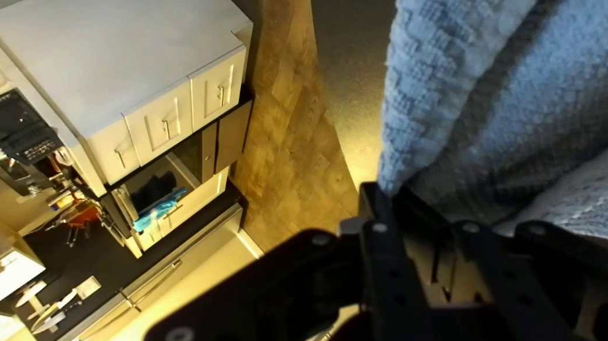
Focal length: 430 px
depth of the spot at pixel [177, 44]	6 ft
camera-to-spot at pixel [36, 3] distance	6 ft
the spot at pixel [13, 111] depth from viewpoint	6 ft
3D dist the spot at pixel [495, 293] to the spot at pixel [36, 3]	7 ft
